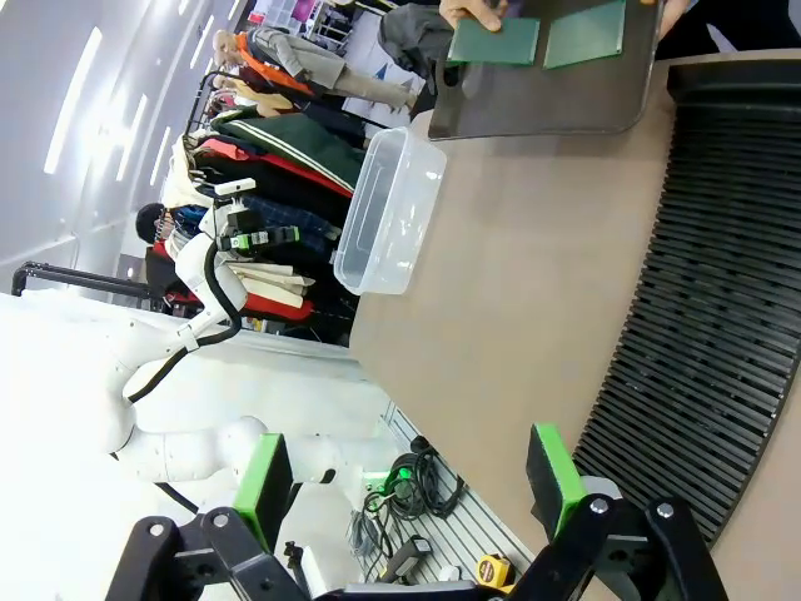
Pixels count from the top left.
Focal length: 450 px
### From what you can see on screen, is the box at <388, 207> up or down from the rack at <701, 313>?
up

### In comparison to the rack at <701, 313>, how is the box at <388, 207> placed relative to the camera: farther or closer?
farther

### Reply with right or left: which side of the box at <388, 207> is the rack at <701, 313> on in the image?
right

